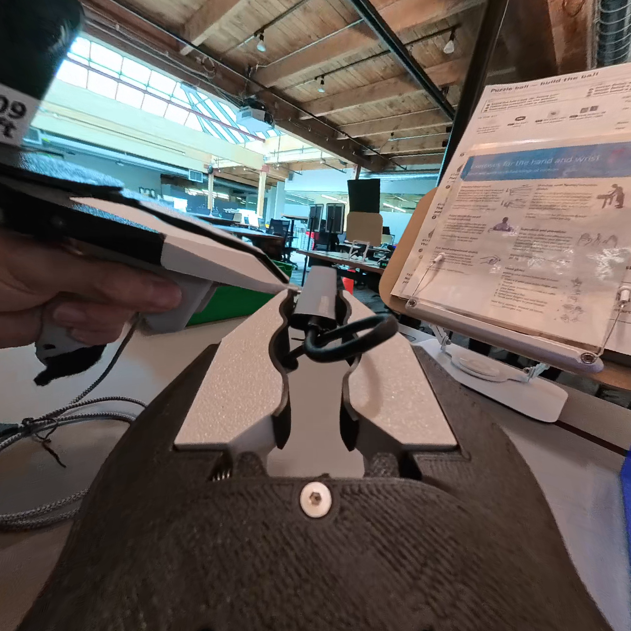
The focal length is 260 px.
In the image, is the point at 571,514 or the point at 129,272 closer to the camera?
the point at 129,272

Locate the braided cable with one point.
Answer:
(68, 409)

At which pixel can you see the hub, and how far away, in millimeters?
(319,290), 141 millimeters

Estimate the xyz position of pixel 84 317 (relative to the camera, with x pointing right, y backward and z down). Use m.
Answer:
(-0.126, -0.145, 0.001)

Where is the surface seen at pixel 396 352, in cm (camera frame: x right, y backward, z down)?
(2.8, -9.0, 1.3)

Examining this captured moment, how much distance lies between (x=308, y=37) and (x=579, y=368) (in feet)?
17.315

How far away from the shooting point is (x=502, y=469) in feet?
0.191

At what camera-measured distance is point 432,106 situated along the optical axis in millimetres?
4996

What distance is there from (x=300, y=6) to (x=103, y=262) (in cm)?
481.6

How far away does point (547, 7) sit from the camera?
6.948 ft

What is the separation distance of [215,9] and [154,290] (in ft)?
16.655

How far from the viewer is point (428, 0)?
9.002 ft

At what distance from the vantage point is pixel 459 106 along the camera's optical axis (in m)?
0.711

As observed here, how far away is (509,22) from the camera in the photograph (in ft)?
7.405

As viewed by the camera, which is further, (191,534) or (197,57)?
(197,57)

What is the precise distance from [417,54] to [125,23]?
161.13 inches

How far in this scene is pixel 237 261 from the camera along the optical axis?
0.455 ft

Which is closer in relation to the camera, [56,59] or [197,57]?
[56,59]

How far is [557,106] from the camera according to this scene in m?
0.404
